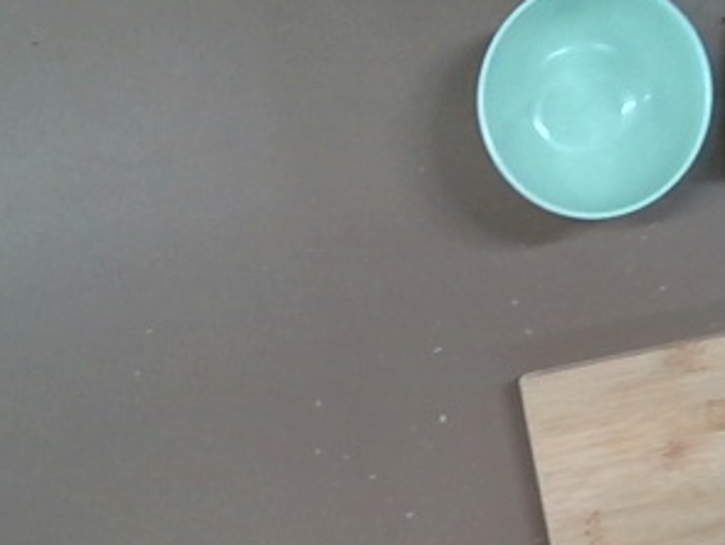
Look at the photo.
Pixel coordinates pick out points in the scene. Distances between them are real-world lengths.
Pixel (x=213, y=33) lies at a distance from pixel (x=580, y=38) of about 0.202 m.
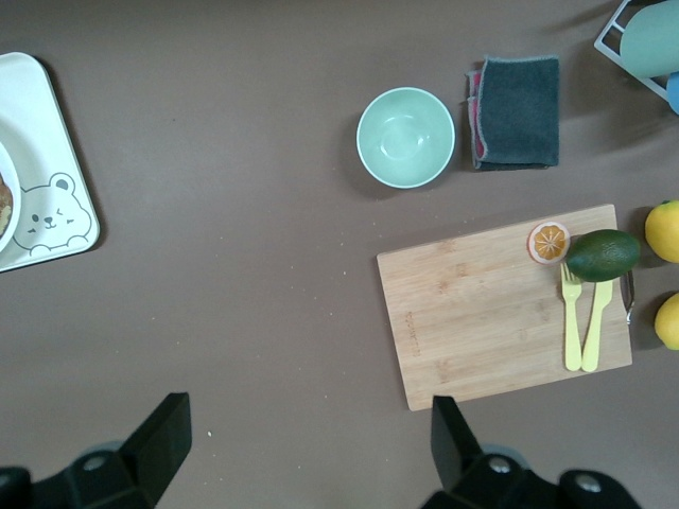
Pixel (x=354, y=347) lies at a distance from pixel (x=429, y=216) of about 0.215 m.
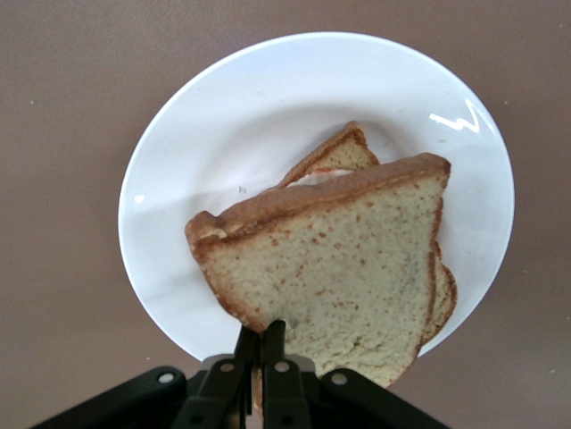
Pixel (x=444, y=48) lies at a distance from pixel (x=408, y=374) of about 0.246 m.
